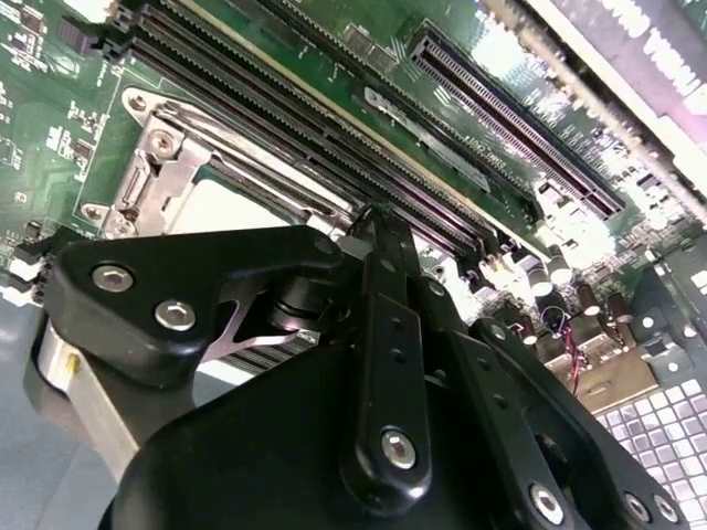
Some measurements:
- nearer the camera, the surface at column 164, row 413 or the surface at column 243, row 373: surface at column 164, row 413
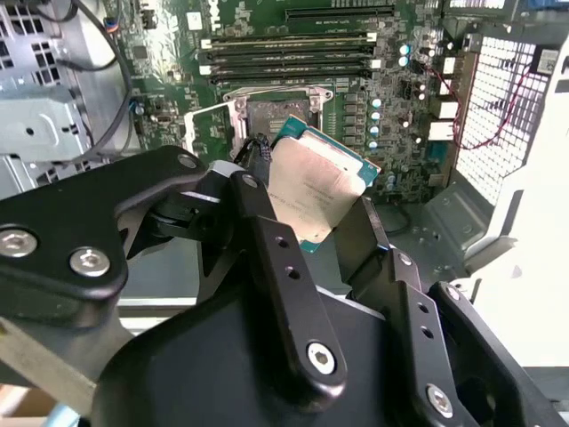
- nearer the camera, the surface at column 404, row 28 or the surface at column 90, row 269: surface at column 90, row 269
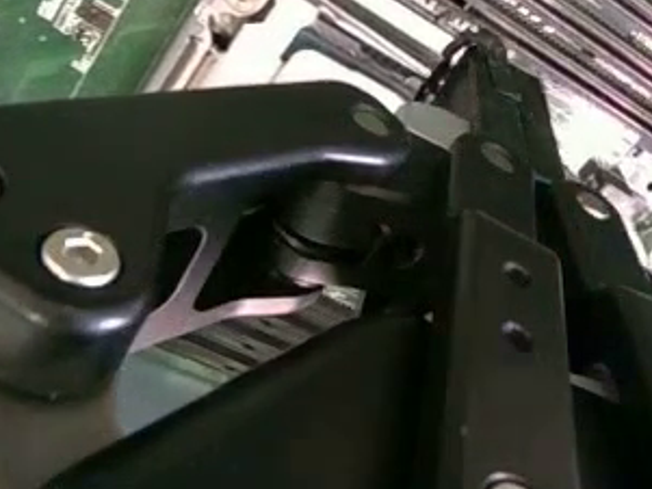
- nearer the camera, the surface at column 499, row 468 or the surface at column 96, row 89: surface at column 499, row 468
